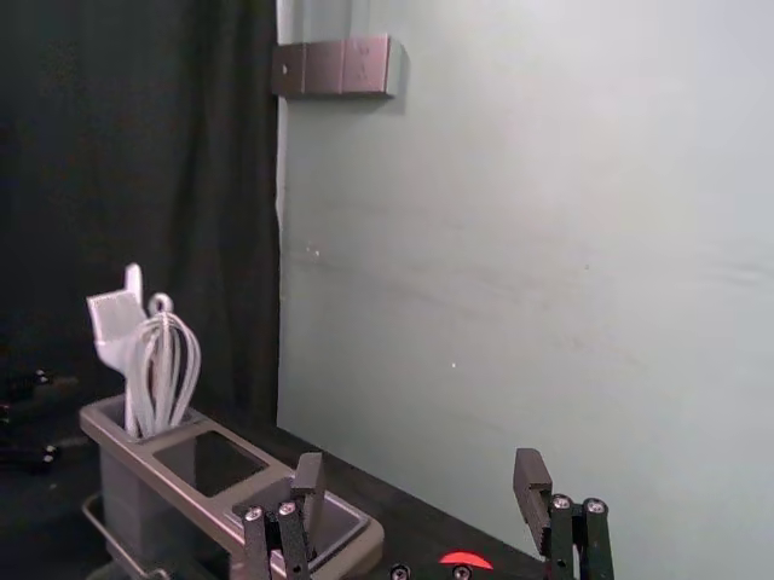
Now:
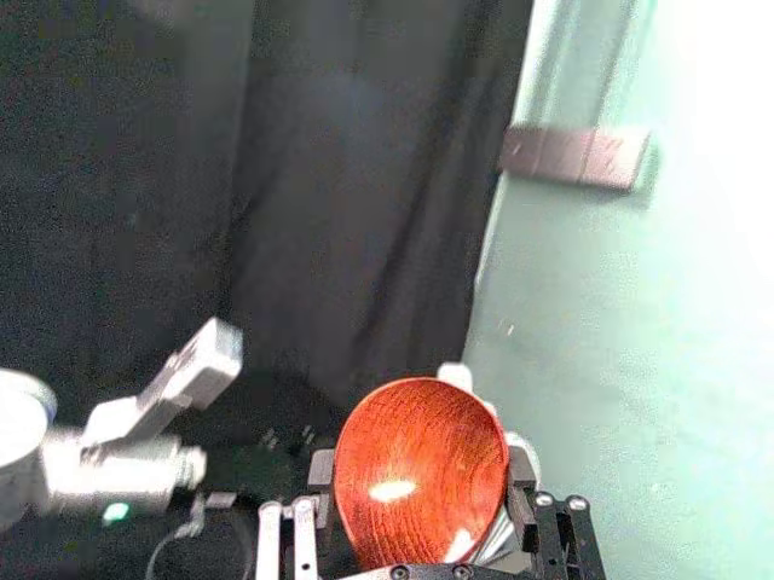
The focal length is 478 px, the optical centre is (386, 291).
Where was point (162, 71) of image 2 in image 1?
out of view
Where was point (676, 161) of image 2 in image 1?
[420, 60]
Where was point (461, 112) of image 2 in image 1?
[218, 36]
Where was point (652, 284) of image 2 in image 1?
[420, 181]
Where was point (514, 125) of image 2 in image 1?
[281, 44]
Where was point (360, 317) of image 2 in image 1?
[161, 267]
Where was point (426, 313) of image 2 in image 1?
[233, 251]
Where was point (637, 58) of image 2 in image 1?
out of view
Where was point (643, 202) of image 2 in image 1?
[400, 107]
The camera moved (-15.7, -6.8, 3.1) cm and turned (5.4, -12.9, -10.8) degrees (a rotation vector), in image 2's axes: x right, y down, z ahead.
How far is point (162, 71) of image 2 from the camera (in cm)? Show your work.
In image 1: out of view, so can't triangulate
Depth ≈ 64.3 cm
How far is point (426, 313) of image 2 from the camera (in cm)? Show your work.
In image 1: (233, 251)
Lens distortion: small
Without the rotation = (233, 251) rotated by (-5.4, 12.9, 10.8) degrees = (351, 280)
Shift in x = 351 - 426 = -75 px
Pixels from centre = 351 - 386 = -35 px
Depth = (focal length * move right - pixels from centre * move ahead) / shift = (478 * (-15.7) - (-35) * 3.1) / (-75) = (-7504.6 - (-108.5)) / (-75) = -7396.1 / (-75) = 98.6 cm
